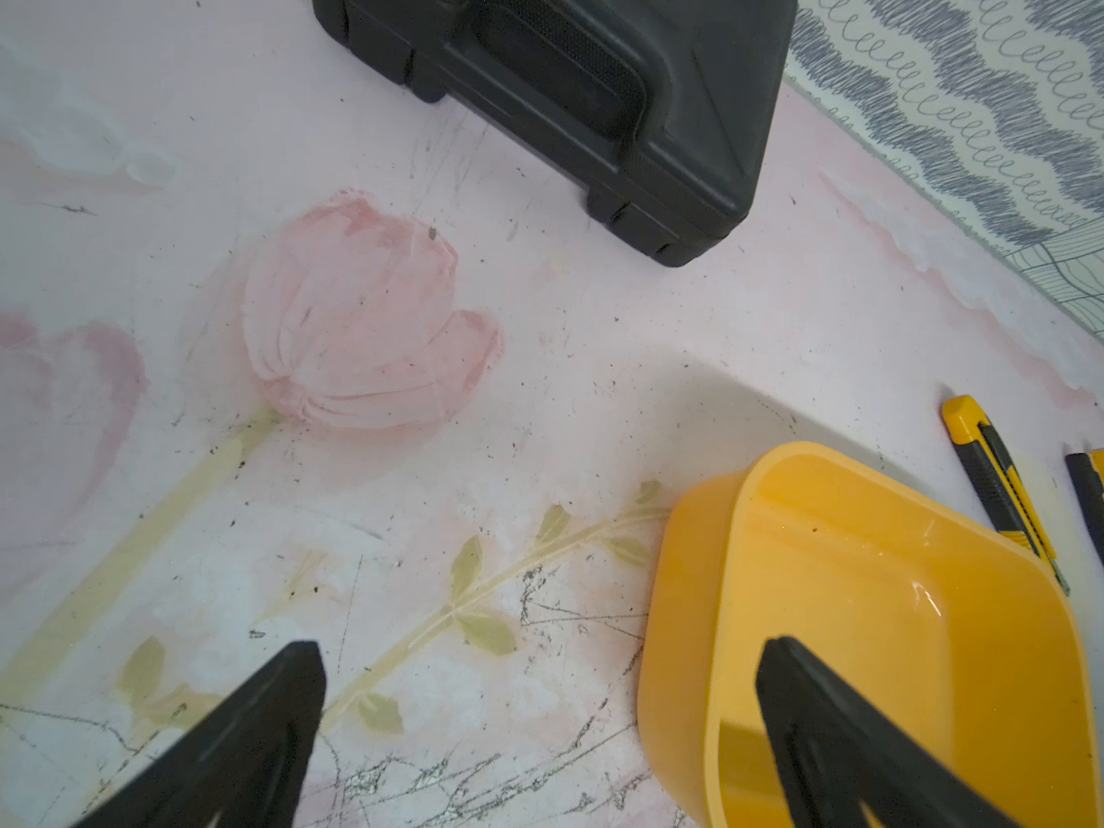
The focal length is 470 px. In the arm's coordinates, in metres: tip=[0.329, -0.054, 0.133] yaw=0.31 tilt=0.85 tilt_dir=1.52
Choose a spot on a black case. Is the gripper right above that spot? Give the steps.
Black case: at (635, 90)
Where the gripper would land: (442, 613)
Gap right in the image ≈ 0.071 m
Gap up in the image ≈ 0.229 m
Image right, in the arm's axes = (cos(yaw), sin(yaw)) = (cos(0.31), sin(0.31)) = (0.952, 0.305)
Image up, in the arm's axes = (-sin(yaw), cos(yaw)) = (-0.305, 0.952)
Move = gap right × image right + gap up × image up = 0.071 × (0.952, 0.305) + 0.229 × (-0.305, 0.952) = (-0.002, 0.240) m
New position = tip + move = (0.329, -0.054) + (-0.002, 0.240) = (0.327, 0.186) m
Length of the move = √((-0.002)² + 0.240²) = 0.240 m
Lined up (within 0.02 m)? 0.240 ≥ 0.02, so no
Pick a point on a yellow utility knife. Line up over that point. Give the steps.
Yellow utility knife: at (984, 455)
Where the gripper would land: (442, 613)
Gap right in the image ≈ 0.387 m
Gap up in the image ≈ 0.086 m
Image right, in the arm's axes = (cos(yaw), sin(yaw)) = (cos(0.31), sin(0.31)) = (0.952, 0.305)
Image up, in the arm's axes = (-sin(yaw), cos(yaw)) = (-0.305, 0.952)
Move = gap right × image right + gap up × image up = 0.387 × (0.952, 0.305) + 0.086 × (-0.305, 0.952) = (0.342, 0.200) m
New position = tip + move = (0.329, -0.054) + (0.342, 0.200) = (0.671, 0.146) m
Length of the move = √(0.342² + 0.200²) = 0.396 m
Lined up before moving (within 0.02 m)? 0.396 ≥ 0.02, so no
